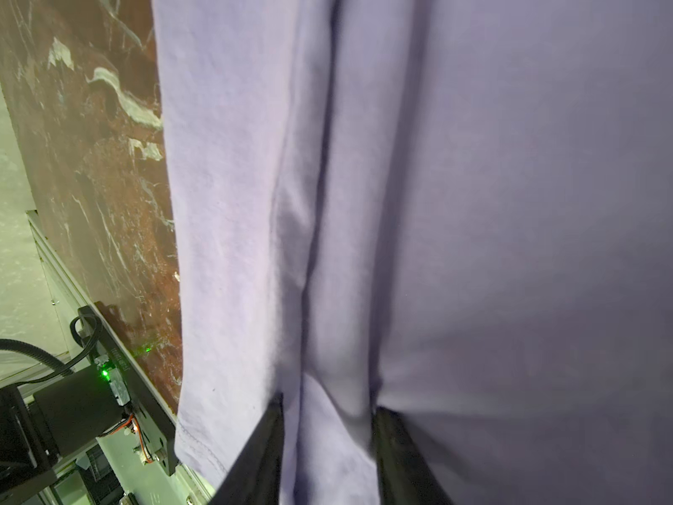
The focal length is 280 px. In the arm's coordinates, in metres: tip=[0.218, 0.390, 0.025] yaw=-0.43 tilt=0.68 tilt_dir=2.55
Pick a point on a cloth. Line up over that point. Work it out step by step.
Cloth: pixel (455, 179)
Where the gripper would land: (334, 403)
Error right in the image ≈ 0.027 m
Error up in the image ≈ 0.072 m
Image right, in the arm's axes = (cos(yaw), sin(yaw)) = (cos(-0.43), sin(-0.43)) = (0.909, -0.417)
Image up, in the arm's axes = (-sin(yaw), cos(yaw)) = (0.417, 0.909)
Move = error right × image right + error up × image up = 0.027 × (0.909, -0.417) + 0.072 × (0.417, 0.909) = (0.055, 0.054) m
New position = tip + move = (0.218, 0.390) + (0.055, 0.054) = (0.273, 0.444) m
Length of the move = √(0.055² + 0.054²) = 0.077 m
Already lined up (within 0.02 m)? 0.077 ≥ 0.02, so no
